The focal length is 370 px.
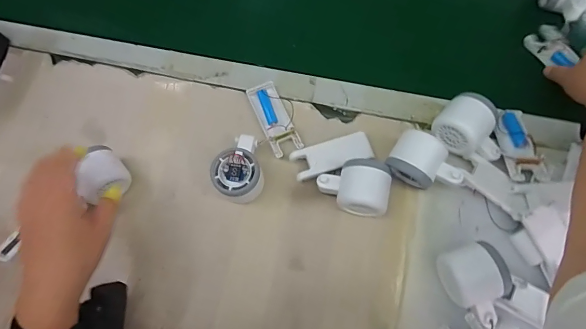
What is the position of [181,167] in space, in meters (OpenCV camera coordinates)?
(-0.147, 0.004, 0.486)

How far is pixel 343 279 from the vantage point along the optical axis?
0.43 m

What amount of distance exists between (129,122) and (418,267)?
422mm

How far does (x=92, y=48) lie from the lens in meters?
0.55

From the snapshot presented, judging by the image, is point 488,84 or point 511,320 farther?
point 488,84

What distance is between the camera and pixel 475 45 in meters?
0.57

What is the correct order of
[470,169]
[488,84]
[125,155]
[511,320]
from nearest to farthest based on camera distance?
[511,320] → [470,169] → [125,155] → [488,84]

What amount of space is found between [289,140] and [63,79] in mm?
343

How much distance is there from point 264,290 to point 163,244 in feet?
0.46

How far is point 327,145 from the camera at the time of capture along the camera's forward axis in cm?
47.4

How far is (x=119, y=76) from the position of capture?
524mm

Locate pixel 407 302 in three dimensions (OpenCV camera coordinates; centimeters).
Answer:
(13.0, 15.7, 41.7)

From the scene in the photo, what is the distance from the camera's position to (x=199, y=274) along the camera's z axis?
44.5 cm

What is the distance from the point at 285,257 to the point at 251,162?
122 millimetres

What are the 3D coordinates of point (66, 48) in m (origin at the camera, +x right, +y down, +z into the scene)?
(-0.334, -0.172, 0.543)

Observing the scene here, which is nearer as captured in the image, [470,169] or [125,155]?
[470,169]

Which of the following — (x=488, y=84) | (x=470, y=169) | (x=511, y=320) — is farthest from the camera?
(x=488, y=84)

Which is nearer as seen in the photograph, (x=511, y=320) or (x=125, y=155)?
(x=511, y=320)

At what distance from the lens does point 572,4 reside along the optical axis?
48.0cm

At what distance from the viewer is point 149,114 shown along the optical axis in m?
0.51

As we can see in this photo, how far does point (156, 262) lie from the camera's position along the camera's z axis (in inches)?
17.78

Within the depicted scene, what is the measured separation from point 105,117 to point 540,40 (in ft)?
2.00

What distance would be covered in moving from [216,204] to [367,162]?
19.6 cm
